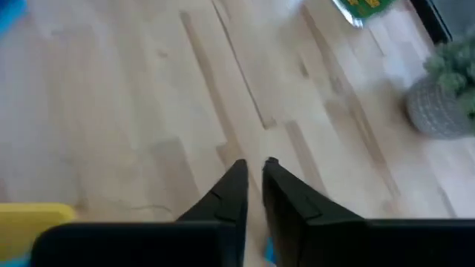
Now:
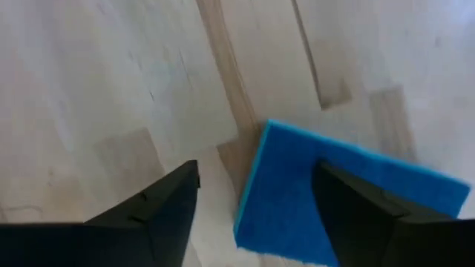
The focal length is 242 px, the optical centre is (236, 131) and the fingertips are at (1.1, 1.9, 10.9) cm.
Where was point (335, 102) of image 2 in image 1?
[270, 126]
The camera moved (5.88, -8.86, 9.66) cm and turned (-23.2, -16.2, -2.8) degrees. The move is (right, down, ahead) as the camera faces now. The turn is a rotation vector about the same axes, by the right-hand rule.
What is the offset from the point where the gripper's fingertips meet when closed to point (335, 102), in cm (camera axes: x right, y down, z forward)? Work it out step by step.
In image 1: (270, 126)
Lens distortion: small
Without the rotation = (270, 126) rotated by (23.2, 16.2, 2.8) degrees = (356, 19)
Shift in y = 19 - 102 = -83 px
Pixels from centre = 19 - 131 = -112 px
Depth = (focal length · move down - pixels from centre · move ahead) / shift = (242 · (-8.86) - (-112) · 9.66) / (-83) = (-2144.12 - (-1081.92)) / (-83) = -1062.2 / (-83) = 12.8 cm
Right of the camera = (x - centre x) · depth / focal length = (335 - 236) · 12.8 / 242 = 5.2 cm
Down from the camera = (y - centre y) · depth / focal length = (102 - 131) · 12.8 / 242 = -1.5 cm
Offset = (right, down, depth) - fingertips = (5.2, -1.5, 12.8) - (1.1, 1.9, 10.9) = (4.1, -3.4, 1.9) cm
Is that point where the fingertips would close? no
